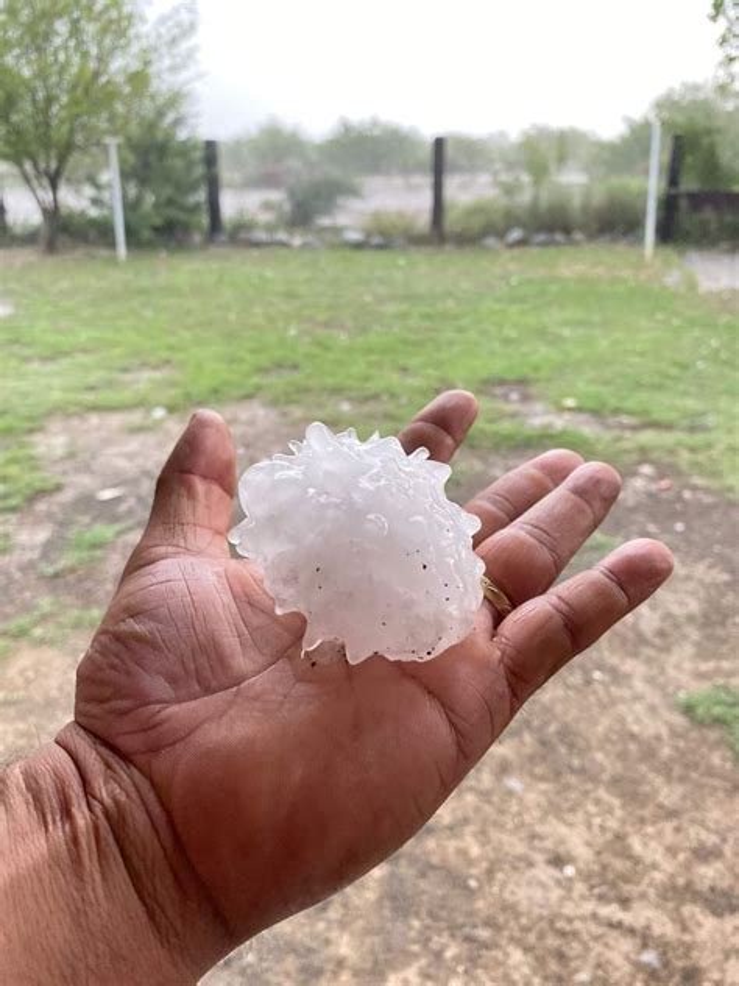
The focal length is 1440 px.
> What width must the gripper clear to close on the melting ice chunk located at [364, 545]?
7.0 centimeters
